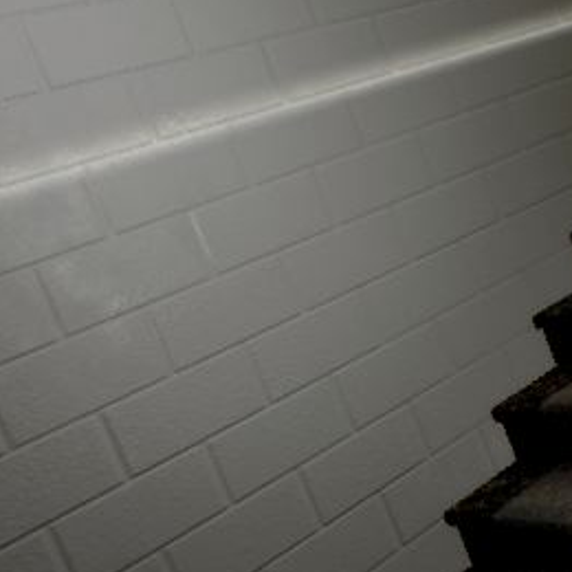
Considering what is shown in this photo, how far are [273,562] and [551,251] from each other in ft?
4.48

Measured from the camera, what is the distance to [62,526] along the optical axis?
1.35 m

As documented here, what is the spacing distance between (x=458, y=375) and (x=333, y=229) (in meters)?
0.56

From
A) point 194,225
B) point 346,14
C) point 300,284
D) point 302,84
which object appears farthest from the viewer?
point 346,14

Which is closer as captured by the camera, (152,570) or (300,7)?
(152,570)

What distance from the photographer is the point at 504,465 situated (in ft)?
6.78

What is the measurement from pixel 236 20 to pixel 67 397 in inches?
41.1

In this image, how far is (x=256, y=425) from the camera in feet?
5.42

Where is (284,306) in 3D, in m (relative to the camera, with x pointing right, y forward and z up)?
(-0.01, 1.78, -0.06)

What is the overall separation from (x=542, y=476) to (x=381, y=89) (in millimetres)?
1144

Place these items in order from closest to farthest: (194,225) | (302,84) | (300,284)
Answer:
(194,225) → (300,284) → (302,84)

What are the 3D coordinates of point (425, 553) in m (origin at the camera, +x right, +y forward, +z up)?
(0.37, 1.84, -0.72)

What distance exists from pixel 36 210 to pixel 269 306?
59 cm

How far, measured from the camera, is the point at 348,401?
1.82 m

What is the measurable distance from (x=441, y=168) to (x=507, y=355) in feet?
1.90

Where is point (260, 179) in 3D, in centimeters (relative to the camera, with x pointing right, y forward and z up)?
(-7, 182, 25)

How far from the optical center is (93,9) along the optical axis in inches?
66.1

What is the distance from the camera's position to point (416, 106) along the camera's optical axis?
218 cm

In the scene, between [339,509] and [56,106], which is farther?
[339,509]

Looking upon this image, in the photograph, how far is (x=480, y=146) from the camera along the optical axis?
7.51ft

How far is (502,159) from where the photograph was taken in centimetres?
233

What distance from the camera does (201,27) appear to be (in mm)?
1830
